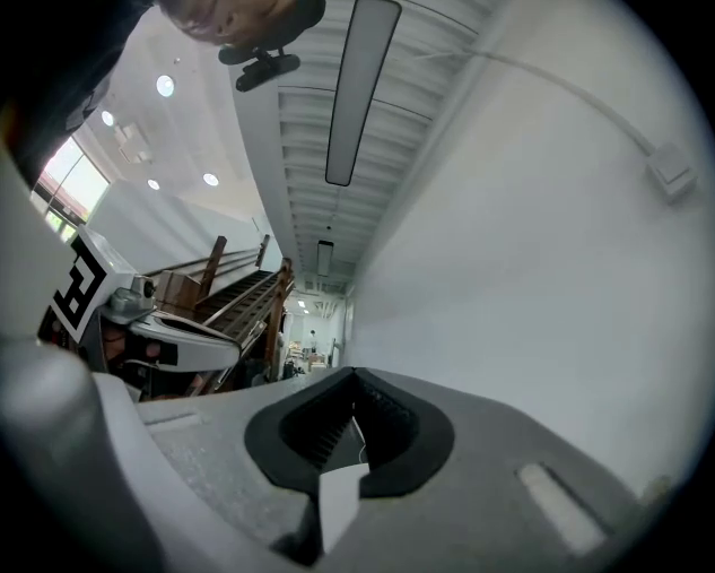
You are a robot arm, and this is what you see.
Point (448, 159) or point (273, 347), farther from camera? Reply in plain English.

Point (273, 347), by depth.

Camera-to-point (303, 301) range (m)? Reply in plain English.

It's about 3.97m away.

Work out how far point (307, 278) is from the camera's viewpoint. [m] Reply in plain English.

Roughly 3.94m from the viewpoint.

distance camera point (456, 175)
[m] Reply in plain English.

Depth: 0.68m.

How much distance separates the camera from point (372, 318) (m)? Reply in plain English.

Looks like 1.87m.

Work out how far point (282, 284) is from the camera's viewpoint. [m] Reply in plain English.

That's 2.87m.

